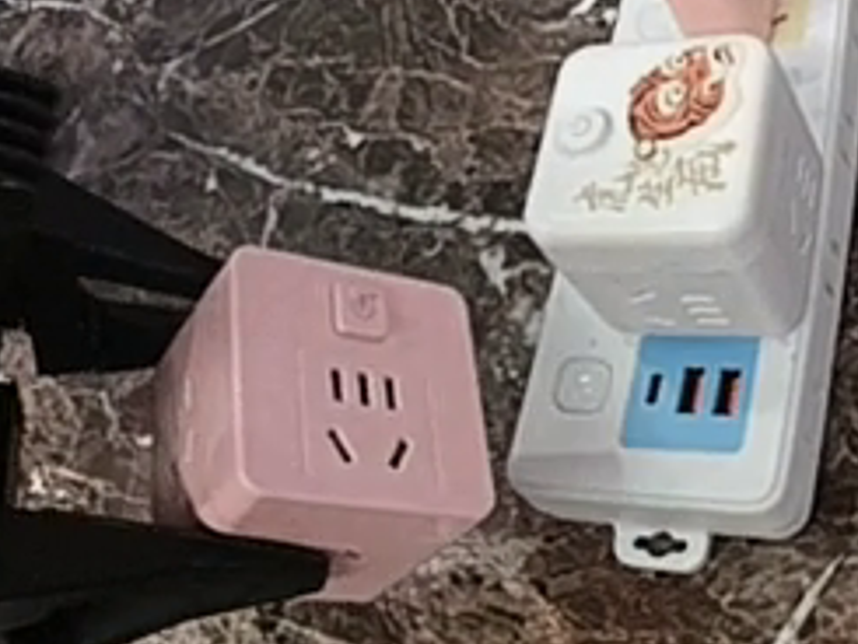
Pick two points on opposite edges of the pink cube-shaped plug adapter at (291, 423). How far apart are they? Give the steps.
Actual size ≈ 7.1 cm
Edges: (159, 423), (481, 423)
Size in pixels = 481 − 159 = 322 px
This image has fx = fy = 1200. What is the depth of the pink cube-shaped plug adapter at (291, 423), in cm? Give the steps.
Distance from the camera = focal length × actual size ÷ size in pixels = 1200 × 7.1 ÷ 322 = 26.5 cm
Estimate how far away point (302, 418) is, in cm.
23.9
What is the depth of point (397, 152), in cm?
44.7
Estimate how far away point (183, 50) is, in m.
0.55
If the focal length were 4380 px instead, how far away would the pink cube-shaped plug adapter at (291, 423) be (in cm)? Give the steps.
Distance from the camera = focal length × actual size ÷ size in pixels = 4380 × 7.1 ÷ 322 = 96.6 cm
